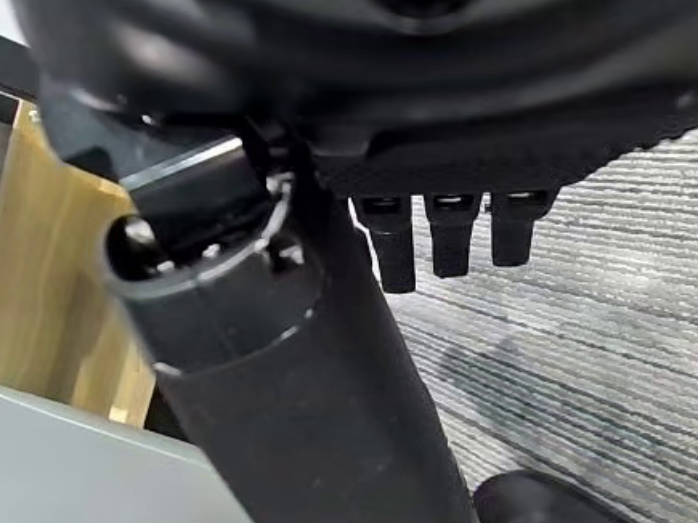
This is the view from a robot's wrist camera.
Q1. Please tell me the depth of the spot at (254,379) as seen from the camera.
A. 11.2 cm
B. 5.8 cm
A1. B. 5.8 cm

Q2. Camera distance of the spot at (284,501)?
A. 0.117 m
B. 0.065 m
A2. B. 0.065 m

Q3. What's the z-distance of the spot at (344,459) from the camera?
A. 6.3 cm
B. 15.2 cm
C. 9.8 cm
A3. A. 6.3 cm

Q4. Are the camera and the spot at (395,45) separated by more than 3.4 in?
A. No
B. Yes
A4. A. No

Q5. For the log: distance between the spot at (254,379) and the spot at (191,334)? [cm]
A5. 0.9 cm.

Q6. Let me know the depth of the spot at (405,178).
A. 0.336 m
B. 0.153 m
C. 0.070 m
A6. C. 0.070 m

